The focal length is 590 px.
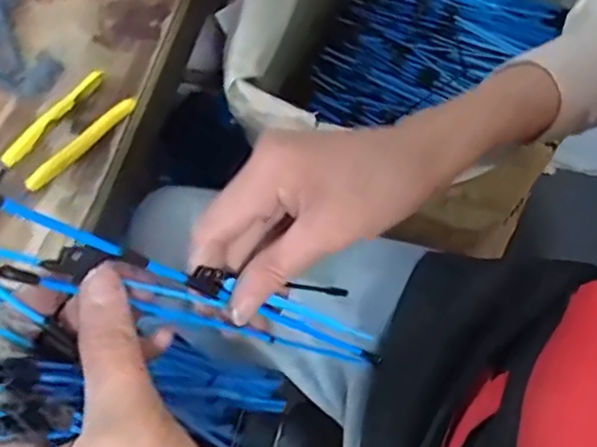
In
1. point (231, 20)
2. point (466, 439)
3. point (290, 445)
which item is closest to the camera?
point (466, 439)

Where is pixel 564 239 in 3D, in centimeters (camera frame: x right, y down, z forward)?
(57.3, 3.5, 120.7)

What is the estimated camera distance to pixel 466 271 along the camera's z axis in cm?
49.8

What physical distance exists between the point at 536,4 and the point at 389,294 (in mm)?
455

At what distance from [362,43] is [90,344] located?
1.858 ft

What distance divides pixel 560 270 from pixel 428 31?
35.7 cm

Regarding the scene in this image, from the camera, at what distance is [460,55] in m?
0.681

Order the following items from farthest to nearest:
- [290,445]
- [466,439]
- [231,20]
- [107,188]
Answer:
1. [290,445]
2. [231,20]
3. [107,188]
4. [466,439]

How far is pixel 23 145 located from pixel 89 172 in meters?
0.064

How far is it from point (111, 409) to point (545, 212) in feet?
3.700

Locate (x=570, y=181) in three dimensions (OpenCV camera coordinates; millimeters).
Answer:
(555, -86, 1141)

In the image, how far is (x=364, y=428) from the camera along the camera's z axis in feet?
1.563

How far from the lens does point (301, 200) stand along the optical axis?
279 mm

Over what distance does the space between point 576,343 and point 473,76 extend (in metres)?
0.478

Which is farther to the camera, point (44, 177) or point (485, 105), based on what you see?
point (44, 177)

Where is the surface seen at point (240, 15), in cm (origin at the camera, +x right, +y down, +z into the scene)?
(-5.5, -20.5, 58.7)

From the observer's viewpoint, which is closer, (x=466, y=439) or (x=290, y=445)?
(x=466, y=439)

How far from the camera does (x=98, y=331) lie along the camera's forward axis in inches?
9.04

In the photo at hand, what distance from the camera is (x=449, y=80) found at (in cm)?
67.6

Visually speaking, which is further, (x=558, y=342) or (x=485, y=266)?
(x=485, y=266)

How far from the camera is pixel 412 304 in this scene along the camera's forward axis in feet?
1.575

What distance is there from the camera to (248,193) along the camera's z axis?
27.6 cm

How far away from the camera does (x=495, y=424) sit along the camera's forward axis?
0.433m
